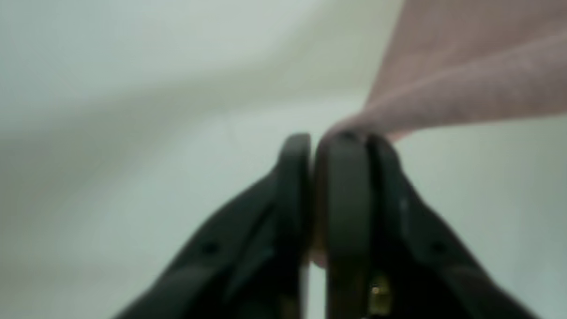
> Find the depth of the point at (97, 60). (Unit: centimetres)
24.1
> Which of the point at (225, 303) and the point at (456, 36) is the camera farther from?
point at (456, 36)
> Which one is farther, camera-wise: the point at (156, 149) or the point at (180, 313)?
point at (156, 149)
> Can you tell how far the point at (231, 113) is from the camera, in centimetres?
22.6
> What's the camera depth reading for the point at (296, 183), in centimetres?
9.8
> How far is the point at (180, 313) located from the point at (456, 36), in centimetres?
15.7
